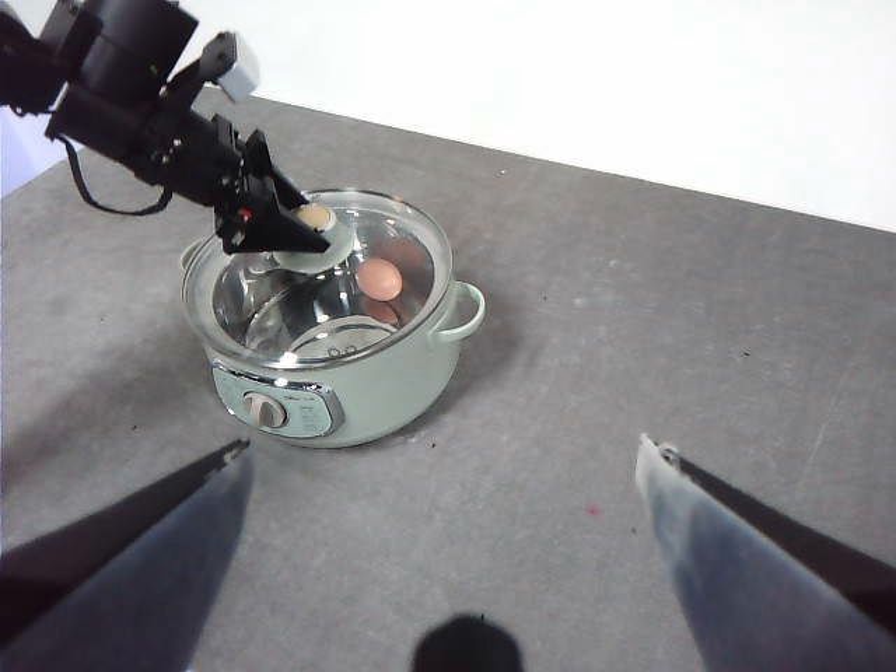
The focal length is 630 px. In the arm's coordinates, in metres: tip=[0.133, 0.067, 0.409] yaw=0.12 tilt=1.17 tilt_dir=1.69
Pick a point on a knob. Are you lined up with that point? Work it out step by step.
Knob: at (266, 412)
Where the gripper would land if lowered vertically: below the picture
Error right in the picture ≈ -0.161 m
Error up in the picture ≈ 0.258 m
Picture right, in the arm's axes = (cos(yaw), sin(yaw)) = (cos(0.12), sin(0.12)) = (0.993, 0.120)
Picture up, in the arm's axes = (-sin(yaw), cos(yaw)) = (-0.120, 0.993)
Move = error right × picture right + error up × picture up = -0.161 × (0.993, 0.120) + 0.258 × (-0.120, 0.993) = (-0.191, 0.237) m
Goal = tip + move = (0.133, 0.067) + (-0.191, 0.237) = (-0.058, 0.304) m
Distance to move = √((-0.191)² + 0.237²) = 0.304 m
Lined up (within 0.02 m)? 0.304 ≥ 0.02, so no
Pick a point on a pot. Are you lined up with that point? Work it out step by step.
Pot: at (325, 364)
Where the gripper would land if lowered vertically: below the picture
Error right in the picture ≈ -0.106 m
Error up in the picture ≈ 0.267 m
Picture right, in the arm's axes = (cos(yaw), sin(yaw)) = (cos(0.12), sin(0.12)) = (0.993, 0.120)
Picture up, in the arm's axes = (-sin(yaw), cos(yaw)) = (-0.120, 0.993)
Move = error right × picture right + error up × picture up = -0.106 × (0.993, 0.120) + 0.267 × (-0.120, 0.993) = (-0.137, 0.252) m
Goal = tip + move = (0.133, 0.067) + (-0.137, 0.252) = (-0.004, 0.319) m
Distance to move = √((-0.137)² + 0.252²) = 0.287 m
Lined up (within 0.02 m)? 0.287 ≥ 0.02, so no
